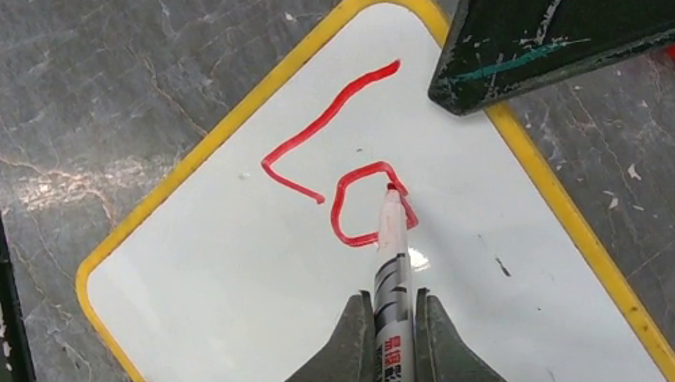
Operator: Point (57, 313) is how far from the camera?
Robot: 29.8 cm.
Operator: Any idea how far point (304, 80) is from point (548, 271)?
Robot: 9.8 cm.
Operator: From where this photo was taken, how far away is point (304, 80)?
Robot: 19.5 cm.
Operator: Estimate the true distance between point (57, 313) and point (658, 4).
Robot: 28.8 cm.
